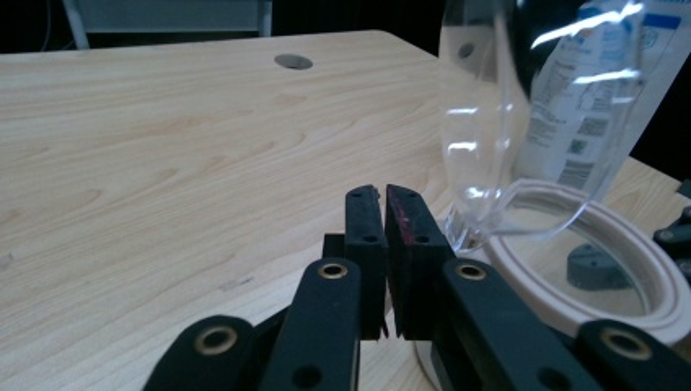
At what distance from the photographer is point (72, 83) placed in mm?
321

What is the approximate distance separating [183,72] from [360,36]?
31.9 centimetres

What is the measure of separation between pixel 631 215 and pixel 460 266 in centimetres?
35.9

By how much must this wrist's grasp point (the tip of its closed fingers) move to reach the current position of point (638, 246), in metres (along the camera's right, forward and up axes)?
(0.111, 0.032, -0.015)

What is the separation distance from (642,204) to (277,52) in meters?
0.450

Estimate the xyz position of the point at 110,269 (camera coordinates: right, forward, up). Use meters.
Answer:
(-0.129, 0.192, -0.041)

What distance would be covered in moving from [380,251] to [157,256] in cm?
17.4

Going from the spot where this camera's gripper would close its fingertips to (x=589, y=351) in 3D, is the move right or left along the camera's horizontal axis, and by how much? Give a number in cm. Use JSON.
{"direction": "right", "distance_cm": 2.8}

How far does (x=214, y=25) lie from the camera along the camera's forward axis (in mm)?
1494

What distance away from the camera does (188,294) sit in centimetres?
19.0

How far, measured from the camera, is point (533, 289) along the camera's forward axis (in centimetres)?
11.3

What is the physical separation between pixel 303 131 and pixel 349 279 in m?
0.279

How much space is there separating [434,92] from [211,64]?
10.99 inches

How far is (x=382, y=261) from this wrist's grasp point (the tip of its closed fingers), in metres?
0.035

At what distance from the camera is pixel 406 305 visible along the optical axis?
0.080 metres

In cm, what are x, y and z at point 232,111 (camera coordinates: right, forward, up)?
(-10.7, 33.7, 8.0)

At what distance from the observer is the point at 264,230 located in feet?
0.768

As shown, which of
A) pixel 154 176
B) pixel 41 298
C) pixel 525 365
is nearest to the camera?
pixel 525 365

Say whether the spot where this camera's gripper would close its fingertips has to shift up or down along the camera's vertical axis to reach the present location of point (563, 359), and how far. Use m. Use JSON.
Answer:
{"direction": "down", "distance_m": 0.016}

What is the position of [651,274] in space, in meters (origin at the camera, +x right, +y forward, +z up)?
(0.120, 0.137, -0.031)

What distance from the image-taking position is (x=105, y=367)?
0.157 m

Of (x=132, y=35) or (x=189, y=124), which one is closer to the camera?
(x=189, y=124)

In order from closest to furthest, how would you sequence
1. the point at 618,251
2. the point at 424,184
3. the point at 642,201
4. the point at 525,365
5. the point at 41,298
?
the point at 525,365
the point at 618,251
the point at 41,298
the point at 424,184
the point at 642,201

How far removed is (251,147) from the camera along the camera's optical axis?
30.0 cm

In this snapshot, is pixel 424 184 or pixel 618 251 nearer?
pixel 618 251

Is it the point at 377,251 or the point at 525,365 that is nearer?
the point at 525,365

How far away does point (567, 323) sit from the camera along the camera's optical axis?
0.091 metres
